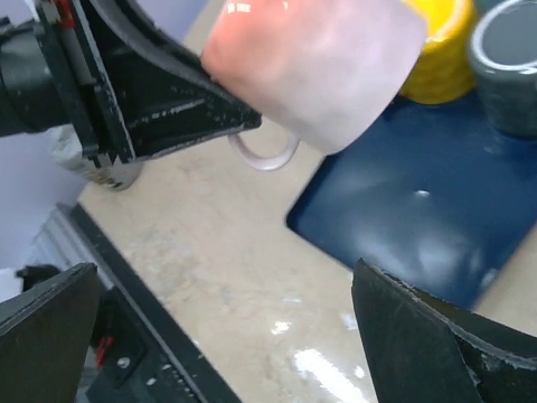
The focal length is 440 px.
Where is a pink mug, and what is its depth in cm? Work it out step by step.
Location: (312, 44)
Edges: (227, 1), (372, 121)
Size in pixels = sqrt((372 - 227)**2 + (121 - 1)**2) = 188 px
True size ~ 9.0 cm
Distance from the camera = focal length * true size / size in pixels = 440 * 9.0 / 188 = 21.1 cm
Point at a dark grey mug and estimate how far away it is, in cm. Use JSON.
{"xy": [524, 41], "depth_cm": 33.0}
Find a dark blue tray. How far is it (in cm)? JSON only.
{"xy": [434, 197], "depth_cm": 41.8}
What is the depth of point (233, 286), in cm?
52.6
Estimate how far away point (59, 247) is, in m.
0.78
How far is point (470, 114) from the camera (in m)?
0.42
